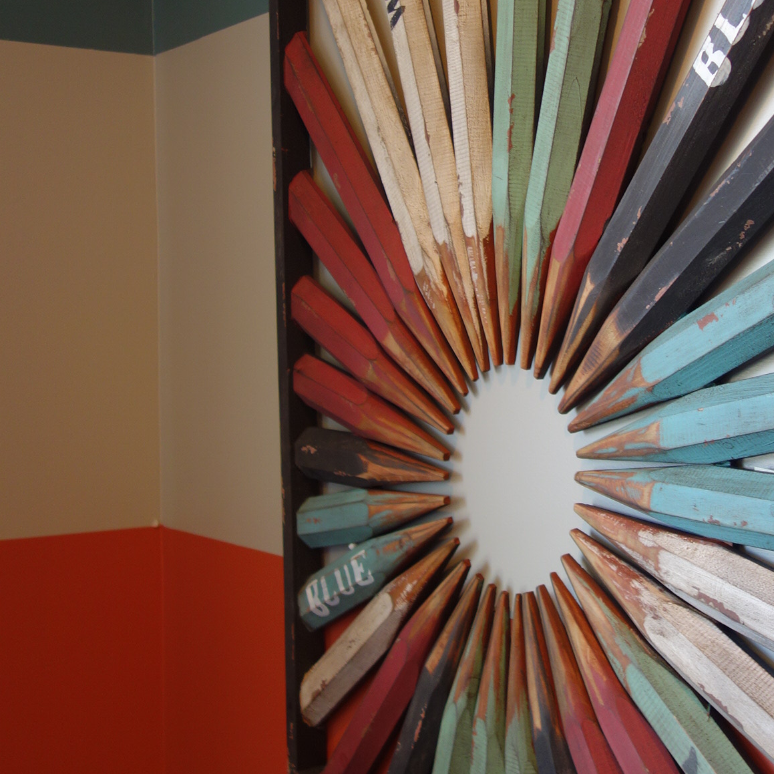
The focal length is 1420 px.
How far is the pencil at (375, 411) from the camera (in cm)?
134.5
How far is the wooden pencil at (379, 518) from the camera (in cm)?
134.3
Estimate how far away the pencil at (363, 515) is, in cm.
134.3
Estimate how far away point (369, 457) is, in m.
1.327
